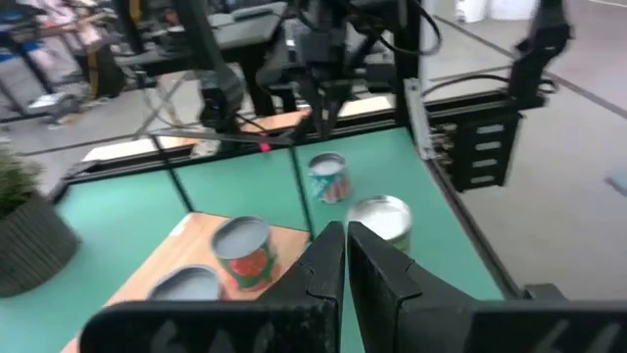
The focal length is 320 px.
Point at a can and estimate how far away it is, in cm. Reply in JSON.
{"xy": [327, 165], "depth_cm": 49.3}
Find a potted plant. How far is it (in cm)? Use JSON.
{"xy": [40, 241], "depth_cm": 45.6}
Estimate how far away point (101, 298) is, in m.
0.428
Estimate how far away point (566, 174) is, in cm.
168.2
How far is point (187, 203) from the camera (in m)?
0.466
